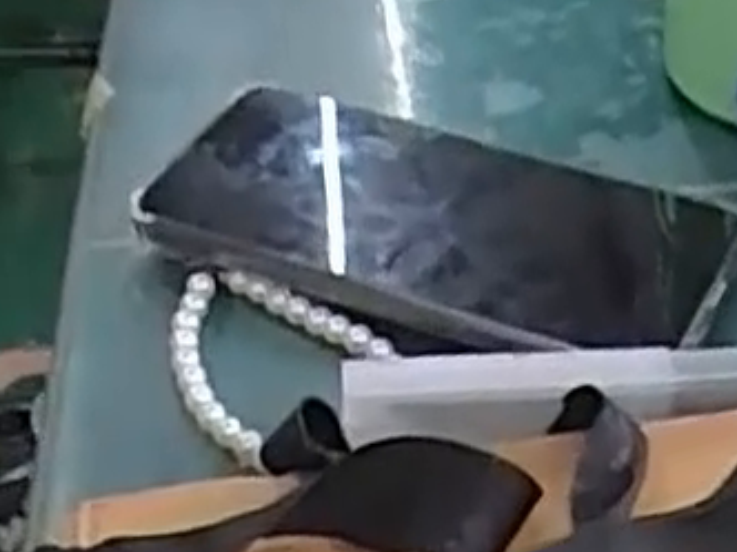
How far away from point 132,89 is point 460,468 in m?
0.231

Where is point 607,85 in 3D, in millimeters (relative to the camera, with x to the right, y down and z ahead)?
(79, -64, 514)

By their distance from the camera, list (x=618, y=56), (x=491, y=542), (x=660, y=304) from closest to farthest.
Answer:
(x=491, y=542) < (x=660, y=304) < (x=618, y=56)

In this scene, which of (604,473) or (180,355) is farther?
(180,355)

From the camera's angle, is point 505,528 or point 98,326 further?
point 98,326

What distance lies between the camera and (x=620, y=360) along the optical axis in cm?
37.3

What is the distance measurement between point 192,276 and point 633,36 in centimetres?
19.2

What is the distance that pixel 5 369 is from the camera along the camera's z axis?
5.026 ft

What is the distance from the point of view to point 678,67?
50.3cm

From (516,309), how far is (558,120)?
0.109 metres

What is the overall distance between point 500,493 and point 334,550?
0.040 metres

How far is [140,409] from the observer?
0.421 meters

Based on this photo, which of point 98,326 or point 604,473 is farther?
point 98,326

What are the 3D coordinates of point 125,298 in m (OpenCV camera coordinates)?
(-0.070, 0.006, 0.451)

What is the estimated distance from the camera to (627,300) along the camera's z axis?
413 millimetres

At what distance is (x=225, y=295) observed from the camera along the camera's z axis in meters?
0.443

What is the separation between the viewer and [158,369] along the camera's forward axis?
0.429 meters

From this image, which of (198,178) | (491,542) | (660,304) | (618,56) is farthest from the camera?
(618,56)

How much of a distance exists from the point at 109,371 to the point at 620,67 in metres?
0.203

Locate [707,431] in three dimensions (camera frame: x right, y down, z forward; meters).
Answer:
(0.082, 0.038, 0.378)

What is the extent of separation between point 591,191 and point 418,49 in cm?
12.4

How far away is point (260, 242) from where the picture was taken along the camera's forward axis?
433 mm

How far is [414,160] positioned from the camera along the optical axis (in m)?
0.464
